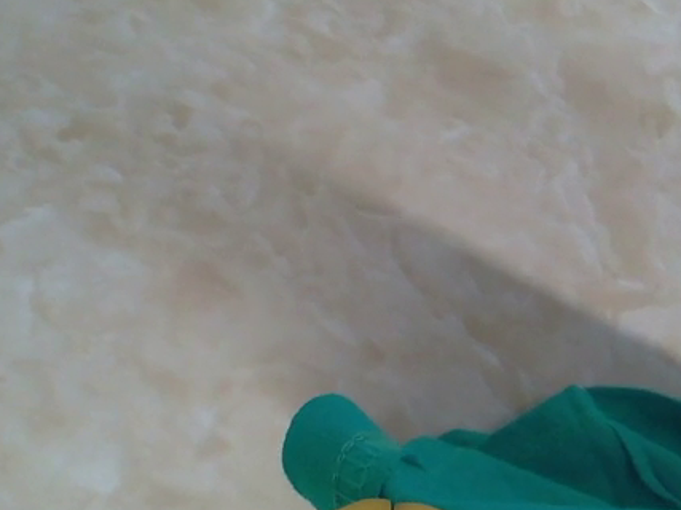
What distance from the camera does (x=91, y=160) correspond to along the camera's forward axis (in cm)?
29.9

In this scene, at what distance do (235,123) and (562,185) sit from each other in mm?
167

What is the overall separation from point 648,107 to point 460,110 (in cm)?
11.0

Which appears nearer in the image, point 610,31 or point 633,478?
point 633,478

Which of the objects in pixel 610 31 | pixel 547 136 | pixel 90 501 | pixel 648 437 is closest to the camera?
pixel 90 501

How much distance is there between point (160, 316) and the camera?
27.6 cm

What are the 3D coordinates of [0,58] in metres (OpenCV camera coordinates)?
(-0.159, -0.092, 0.313)

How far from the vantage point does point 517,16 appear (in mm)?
356

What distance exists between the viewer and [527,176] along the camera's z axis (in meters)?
0.320

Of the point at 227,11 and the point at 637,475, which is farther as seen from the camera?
the point at 227,11

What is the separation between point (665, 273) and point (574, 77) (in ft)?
0.390

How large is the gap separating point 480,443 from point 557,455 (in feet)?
0.114

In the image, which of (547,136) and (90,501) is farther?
(547,136)

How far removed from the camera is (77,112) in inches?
12.08

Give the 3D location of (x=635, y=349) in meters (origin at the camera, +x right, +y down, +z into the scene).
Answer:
(0.143, 0.046, 0.291)

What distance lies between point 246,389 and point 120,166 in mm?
119

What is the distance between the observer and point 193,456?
25.6 cm

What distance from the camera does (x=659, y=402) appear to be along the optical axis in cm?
27.6

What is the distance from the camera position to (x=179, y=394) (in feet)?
0.867

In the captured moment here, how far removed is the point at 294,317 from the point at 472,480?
104 millimetres

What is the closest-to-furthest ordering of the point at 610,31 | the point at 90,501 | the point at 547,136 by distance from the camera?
the point at 90,501 → the point at 547,136 → the point at 610,31

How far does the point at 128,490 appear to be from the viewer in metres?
0.249

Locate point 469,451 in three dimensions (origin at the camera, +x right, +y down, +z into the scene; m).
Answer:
(0.055, 0.084, 0.260)
